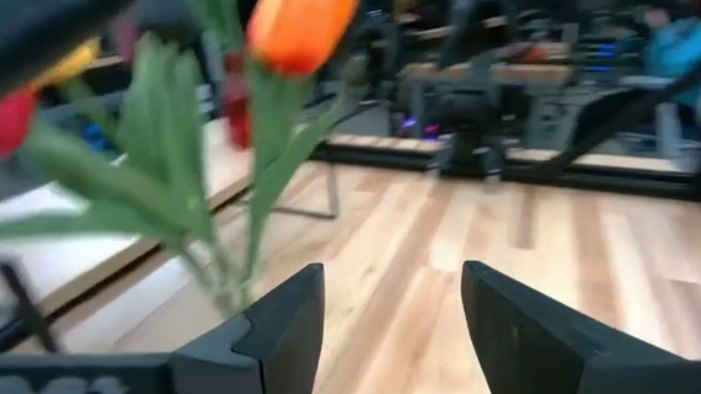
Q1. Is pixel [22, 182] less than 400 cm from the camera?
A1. yes

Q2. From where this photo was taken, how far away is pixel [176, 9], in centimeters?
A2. 24.0 cm

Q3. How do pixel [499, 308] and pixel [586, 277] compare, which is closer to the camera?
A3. pixel [499, 308]

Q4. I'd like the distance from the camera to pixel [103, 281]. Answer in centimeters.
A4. 50.7 cm

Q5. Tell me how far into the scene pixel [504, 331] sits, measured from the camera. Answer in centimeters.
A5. 8.0 cm

